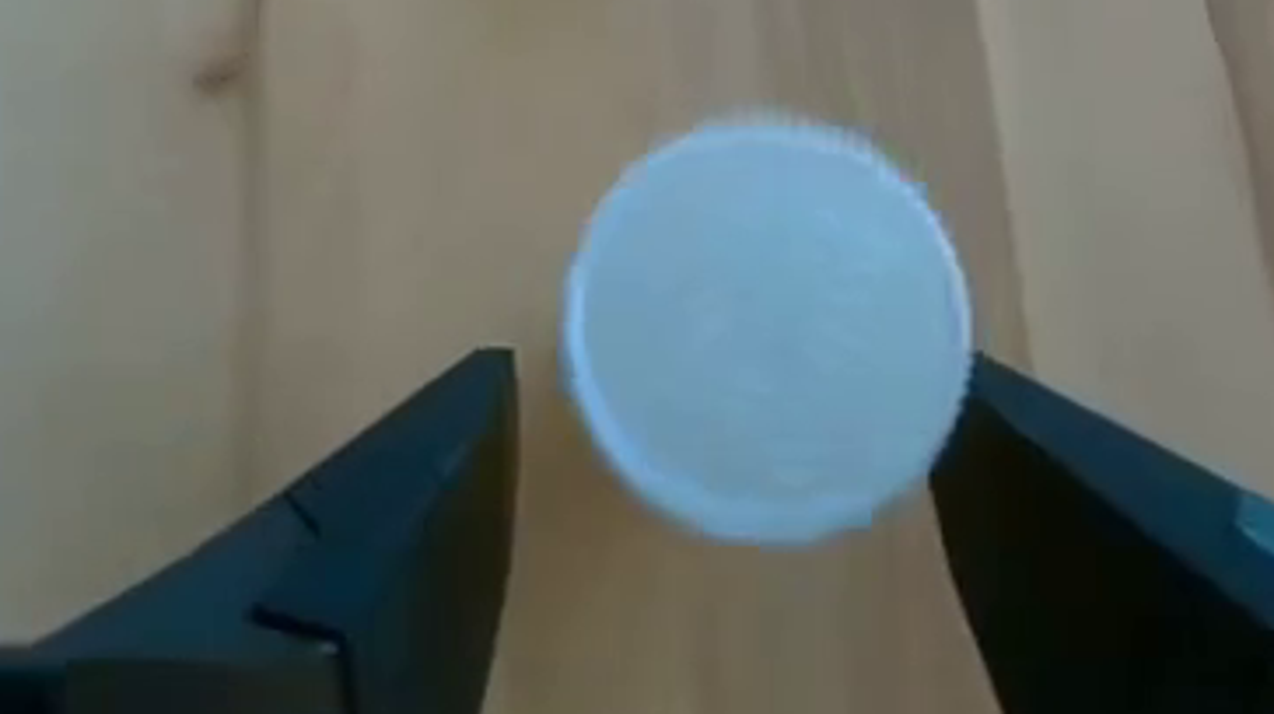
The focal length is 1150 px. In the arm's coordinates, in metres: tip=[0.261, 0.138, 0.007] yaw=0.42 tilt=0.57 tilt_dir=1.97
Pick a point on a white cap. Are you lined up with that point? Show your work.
White cap: pixel (771, 334)
Going straight down, the gripper lands at: (753, 425)
Gap right in the picture ≈ -0.003 m
Gap up in the picture ≈ 0.003 m
Picture right, in the arm's axes = (cos(yaw), sin(yaw)) = (cos(0.42), sin(0.42)) = (0.913, 0.408)
Picture up, in the arm's axes = (-sin(yaw), cos(yaw)) = (-0.408, 0.913)
Move = gap right × picture right + gap up × picture up = -0.003 × (0.913, 0.408) + 0.003 × (-0.408, 0.913) = (-0.004, 0.002) m
Goal = tip + move = (0.261, 0.138) + (-0.004, 0.002) = (0.257, 0.140) m
Length of the move = √((-0.004)² + 0.002²) = 0.004 m
Lined up (within 0.02 m)? 0.004 < 0.02, so yes
